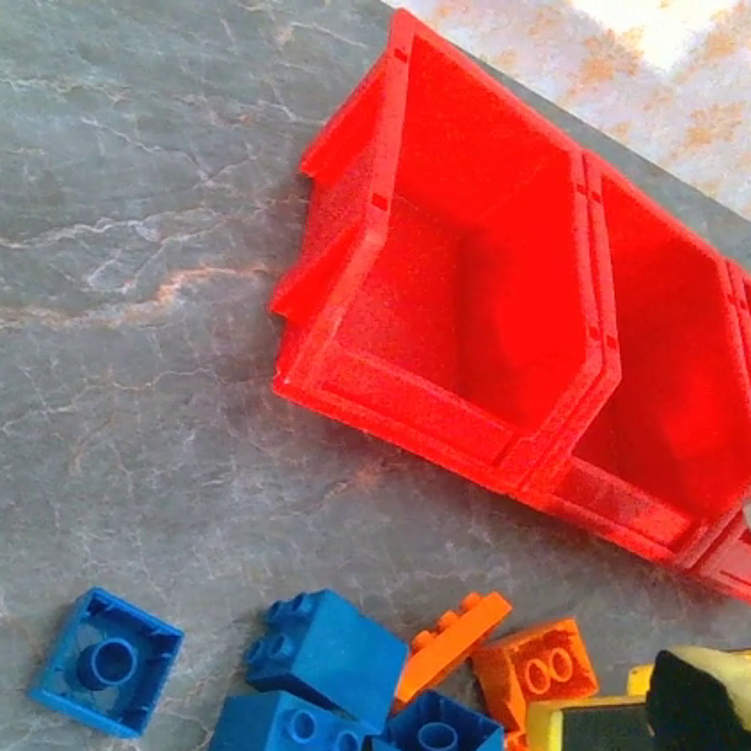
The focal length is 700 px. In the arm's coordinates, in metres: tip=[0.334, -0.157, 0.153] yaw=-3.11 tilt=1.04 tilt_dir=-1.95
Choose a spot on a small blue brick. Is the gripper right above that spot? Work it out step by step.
Small blue brick: pixel (107, 670)
Spot straight below the gripper: (35, 732)
Offset right in the image ≈ 0.013 m
Offset up in the image ≈ 0.016 m
Image right, in the arm's axes = (cos(yaw), sin(yaw)) = (cos(-3.11), sin(-3.11)) = (-1.000, -0.032)
Image up, in the arm's axes = (-sin(yaw), cos(yaw)) = (0.032, -1.000)
Move = offset right * image right + offset up * image up = 0.013 * (-1.000, -0.032) + 0.016 * (0.032, -1.000) = (-0.012, -0.016) m
Goal = tip + move = (0.334, -0.157) + (-0.012, -0.016) = (0.322, -0.173) m
Distance to move = sqrt((-0.012)^2 + (-0.016)^2) = 0.02000 m
Lined up (within 0.02 m)? 0.02000 >= 0.02, so no
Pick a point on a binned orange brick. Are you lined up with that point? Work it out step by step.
Binned orange brick: pixel (446, 647)
Spot straight below the gripper: (35, 732)
Offset right in the image ≈ 0.132 m
Offset up in the image ≈ 0.029 m
Image right, in the arm's axes = (cos(yaw), sin(yaw)) = (cos(-3.11), sin(-3.11)) = (-1.000, -0.032)
Image up, in the arm's axes = (-sin(yaw), cos(yaw)) = (0.032, -1.000)
Move = offset right * image right + offset up * image up = 0.132 * (-1.000, -0.032) + 0.029 * (0.032, -1.000) = (-0.131, -0.033) m
Goal = tip + move = (0.334, -0.157) + (-0.131, -0.033) = (0.203, -0.190) m
Distance to move = sqrt((-0.131)^2 + (-0.033)^2) = 0.135 m
Lined up (within 0.02 m)? 0.135 >= 0.02, so no
